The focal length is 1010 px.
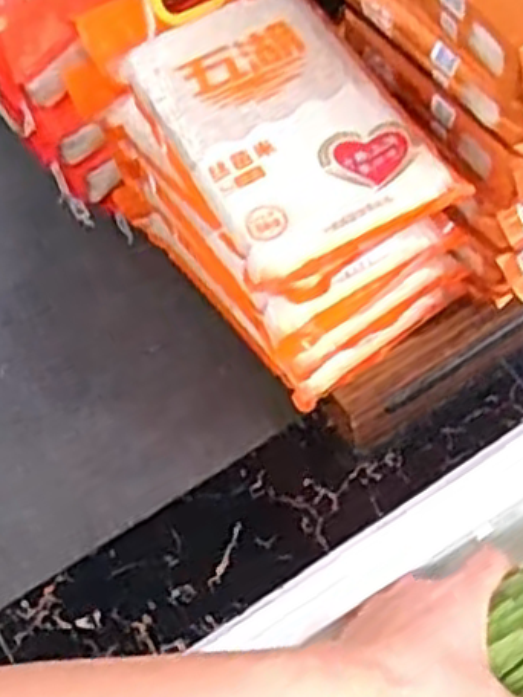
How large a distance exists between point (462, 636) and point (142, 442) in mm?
1077

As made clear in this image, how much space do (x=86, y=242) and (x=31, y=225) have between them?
0.350 feet

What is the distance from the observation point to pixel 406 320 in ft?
4.311

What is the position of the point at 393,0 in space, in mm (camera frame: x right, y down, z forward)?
(151, -392, 1162)

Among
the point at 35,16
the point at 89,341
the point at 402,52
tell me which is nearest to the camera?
the point at 402,52

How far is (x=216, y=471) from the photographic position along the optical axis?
1470 mm

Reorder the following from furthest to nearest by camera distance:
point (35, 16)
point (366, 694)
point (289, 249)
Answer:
point (35, 16) → point (289, 249) → point (366, 694)

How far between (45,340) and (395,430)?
1.931 feet

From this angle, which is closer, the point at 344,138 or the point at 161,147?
the point at 344,138

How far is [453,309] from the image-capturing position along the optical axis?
1.373m

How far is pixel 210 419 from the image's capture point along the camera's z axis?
148.4 centimetres

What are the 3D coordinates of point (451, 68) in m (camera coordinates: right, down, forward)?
(0.213, -0.312, 1.136)

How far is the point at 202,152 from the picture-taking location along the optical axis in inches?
46.95

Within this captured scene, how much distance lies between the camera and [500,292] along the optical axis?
1.317 metres

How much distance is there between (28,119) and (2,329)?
1.350 ft

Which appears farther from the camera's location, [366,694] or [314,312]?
[314,312]

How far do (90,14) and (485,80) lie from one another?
507 mm

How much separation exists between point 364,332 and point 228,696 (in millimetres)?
900

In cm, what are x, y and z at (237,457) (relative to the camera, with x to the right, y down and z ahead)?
(-3.4, 15.9, 146.5)

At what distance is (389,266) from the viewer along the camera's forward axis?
1.219 metres

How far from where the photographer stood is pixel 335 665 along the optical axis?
0.442 meters

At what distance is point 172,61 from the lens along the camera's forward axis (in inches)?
49.42
